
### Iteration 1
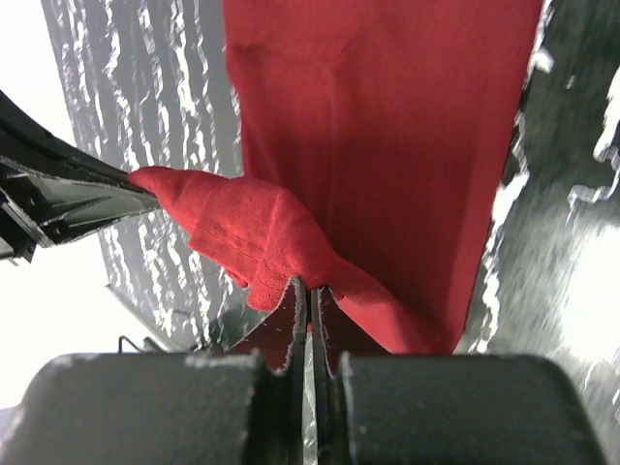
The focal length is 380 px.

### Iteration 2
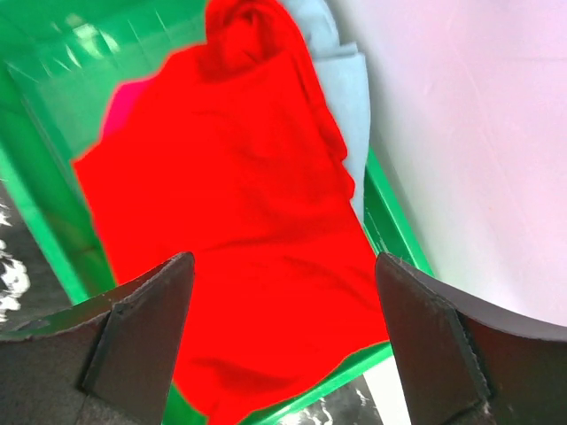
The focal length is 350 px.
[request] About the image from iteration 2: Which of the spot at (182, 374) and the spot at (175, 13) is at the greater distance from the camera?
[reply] spot at (175, 13)
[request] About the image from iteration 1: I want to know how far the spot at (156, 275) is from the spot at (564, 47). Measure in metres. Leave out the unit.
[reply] 0.575
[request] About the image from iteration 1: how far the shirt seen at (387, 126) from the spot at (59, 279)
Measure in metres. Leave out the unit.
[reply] 0.790
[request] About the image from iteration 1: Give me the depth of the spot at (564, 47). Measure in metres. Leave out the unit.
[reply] 0.169
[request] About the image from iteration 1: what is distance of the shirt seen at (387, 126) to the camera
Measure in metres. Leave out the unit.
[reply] 0.230
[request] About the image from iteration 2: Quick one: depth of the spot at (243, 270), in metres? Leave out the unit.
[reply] 0.226
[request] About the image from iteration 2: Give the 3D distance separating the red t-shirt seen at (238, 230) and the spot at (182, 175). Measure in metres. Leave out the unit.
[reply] 0.054
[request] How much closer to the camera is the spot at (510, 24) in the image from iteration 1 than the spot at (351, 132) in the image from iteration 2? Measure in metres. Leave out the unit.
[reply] 0.066
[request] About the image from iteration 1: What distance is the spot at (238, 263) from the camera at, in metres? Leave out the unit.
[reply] 0.208
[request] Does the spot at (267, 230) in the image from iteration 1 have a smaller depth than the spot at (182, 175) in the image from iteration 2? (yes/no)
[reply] Yes.
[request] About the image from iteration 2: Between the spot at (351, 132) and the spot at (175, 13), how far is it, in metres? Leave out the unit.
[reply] 0.190
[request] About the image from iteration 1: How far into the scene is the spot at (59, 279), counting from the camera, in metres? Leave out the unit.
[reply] 0.763
